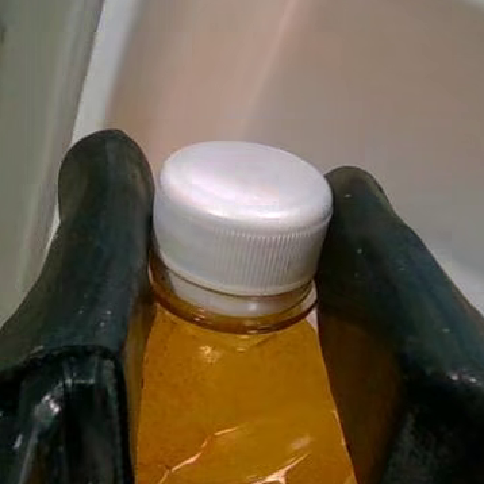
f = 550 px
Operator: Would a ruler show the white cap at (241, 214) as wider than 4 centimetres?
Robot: no
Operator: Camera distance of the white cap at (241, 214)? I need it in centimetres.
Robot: 7.5 centimetres
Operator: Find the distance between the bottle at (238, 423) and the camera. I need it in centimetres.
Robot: 9.2 centimetres
